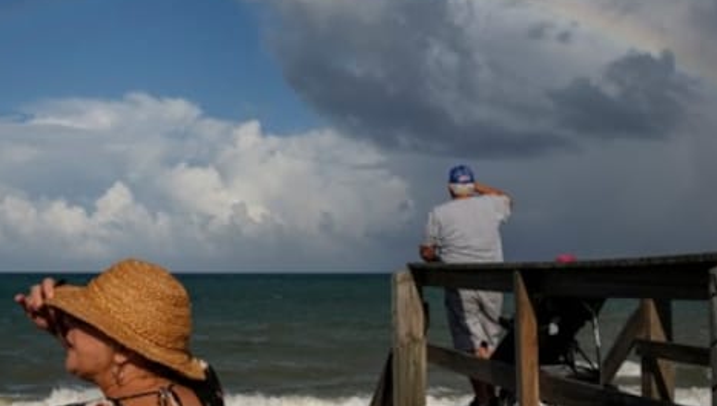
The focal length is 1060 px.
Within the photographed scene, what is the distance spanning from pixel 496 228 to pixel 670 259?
3510mm

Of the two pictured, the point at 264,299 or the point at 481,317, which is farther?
the point at 264,299

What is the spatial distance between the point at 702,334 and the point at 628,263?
139ft

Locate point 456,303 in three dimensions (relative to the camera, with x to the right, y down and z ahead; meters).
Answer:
(0.65, 0.67, 7.12)

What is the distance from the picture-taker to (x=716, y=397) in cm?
333

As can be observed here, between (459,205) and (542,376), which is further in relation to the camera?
(459,205)

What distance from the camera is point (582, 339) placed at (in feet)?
109

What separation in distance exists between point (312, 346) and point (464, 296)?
2838cm

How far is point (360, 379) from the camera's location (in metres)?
26.5

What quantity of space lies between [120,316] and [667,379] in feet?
19.1

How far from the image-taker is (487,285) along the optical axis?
5538mm

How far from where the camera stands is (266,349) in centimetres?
3384

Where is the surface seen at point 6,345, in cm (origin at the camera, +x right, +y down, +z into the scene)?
(-1155, 468, 3417)

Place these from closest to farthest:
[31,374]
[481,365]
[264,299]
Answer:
[481,365] < [31,374] < [264,299]

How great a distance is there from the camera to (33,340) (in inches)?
1416

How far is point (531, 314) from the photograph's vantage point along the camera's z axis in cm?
489

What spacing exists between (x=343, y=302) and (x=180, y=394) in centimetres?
6475

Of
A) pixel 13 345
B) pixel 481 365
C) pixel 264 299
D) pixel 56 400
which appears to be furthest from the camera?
pixel 264 299

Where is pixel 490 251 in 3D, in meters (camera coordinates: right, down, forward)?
(0.88, 0.32, 7.16)

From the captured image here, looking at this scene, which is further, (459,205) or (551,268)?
(459,205)

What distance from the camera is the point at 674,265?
3752 millimetres

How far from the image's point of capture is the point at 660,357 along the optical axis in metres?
6.79

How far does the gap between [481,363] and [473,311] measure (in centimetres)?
146
